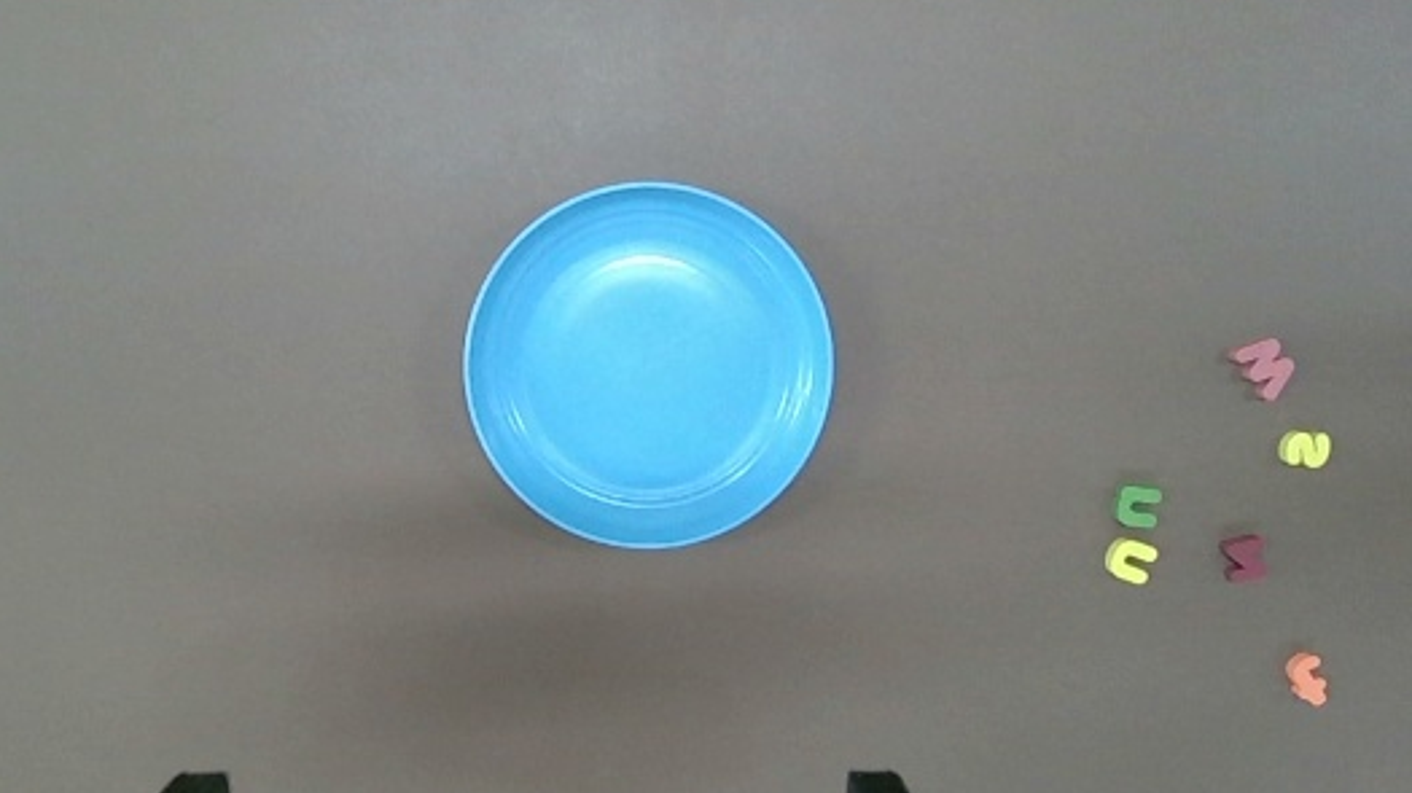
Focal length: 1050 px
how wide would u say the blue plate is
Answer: 19.6 centimetres
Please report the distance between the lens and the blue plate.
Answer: 57.6 centimetres
